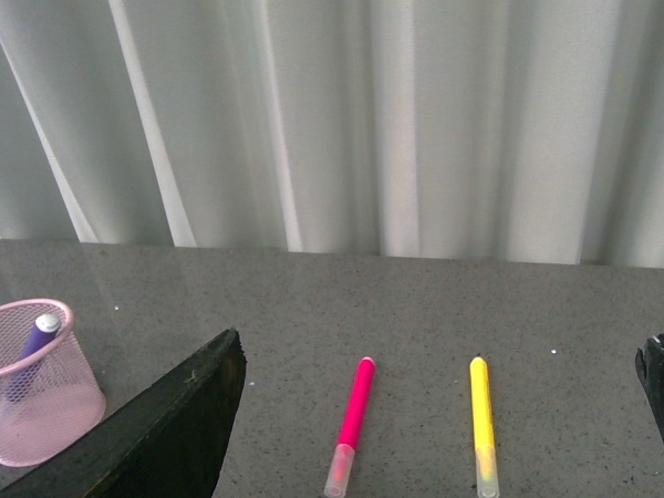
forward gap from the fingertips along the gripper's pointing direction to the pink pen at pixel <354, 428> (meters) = 0.193
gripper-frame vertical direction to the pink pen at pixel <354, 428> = down
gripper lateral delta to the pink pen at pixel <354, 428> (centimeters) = left 4.6
